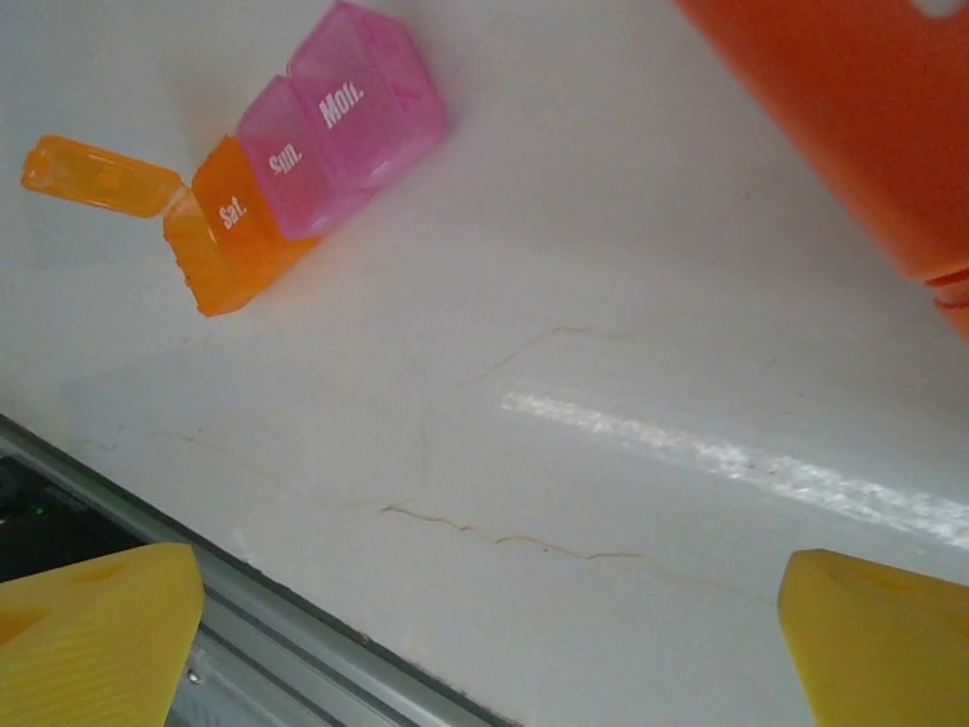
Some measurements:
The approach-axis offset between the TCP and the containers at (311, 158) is 3.9 inches.
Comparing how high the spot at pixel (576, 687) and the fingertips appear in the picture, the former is lower.
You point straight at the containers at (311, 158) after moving 1.9 inches to the left and 2.0 inches up.
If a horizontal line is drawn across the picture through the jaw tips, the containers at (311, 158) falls above it.
